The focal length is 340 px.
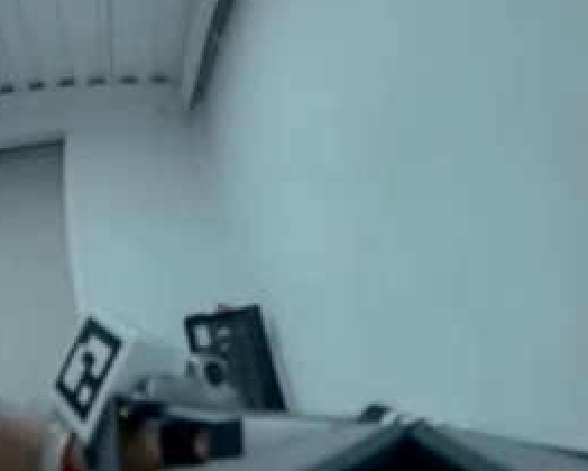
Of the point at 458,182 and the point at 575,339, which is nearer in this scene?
the point at 575,339

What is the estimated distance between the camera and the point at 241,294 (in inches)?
88.27

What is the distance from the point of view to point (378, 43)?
0.741m

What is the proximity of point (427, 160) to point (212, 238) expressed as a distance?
223.9cm

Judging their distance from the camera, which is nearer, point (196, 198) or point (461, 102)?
point (461, 102)

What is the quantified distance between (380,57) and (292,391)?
4.997 feet

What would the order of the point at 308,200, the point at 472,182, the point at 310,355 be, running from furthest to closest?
the point at 310,355
the point at 308,200
the point at 472,182

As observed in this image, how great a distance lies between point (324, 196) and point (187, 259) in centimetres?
178.9

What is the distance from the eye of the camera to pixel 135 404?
0.171 metres

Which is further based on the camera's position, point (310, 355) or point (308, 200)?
point (310, 355)

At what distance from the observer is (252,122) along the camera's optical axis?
1.658 metres

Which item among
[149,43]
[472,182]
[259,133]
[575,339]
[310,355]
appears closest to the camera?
[575,339]

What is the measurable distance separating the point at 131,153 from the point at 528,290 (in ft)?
9.266

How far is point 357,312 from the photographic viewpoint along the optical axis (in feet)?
3.124

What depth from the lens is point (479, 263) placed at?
21.05 inches

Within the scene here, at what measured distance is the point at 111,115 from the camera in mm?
2642

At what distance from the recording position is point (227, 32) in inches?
79.38

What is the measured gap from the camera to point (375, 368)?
900mm

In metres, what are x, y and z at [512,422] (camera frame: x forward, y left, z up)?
(0.475, -0.380, -0.351)

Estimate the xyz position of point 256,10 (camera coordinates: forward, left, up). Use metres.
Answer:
(1.532, 0.231, 1.071)

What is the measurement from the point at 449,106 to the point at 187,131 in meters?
2.623

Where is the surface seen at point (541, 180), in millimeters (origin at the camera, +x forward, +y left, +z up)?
(407, -358, 89)

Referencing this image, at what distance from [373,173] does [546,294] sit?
0.503 meters
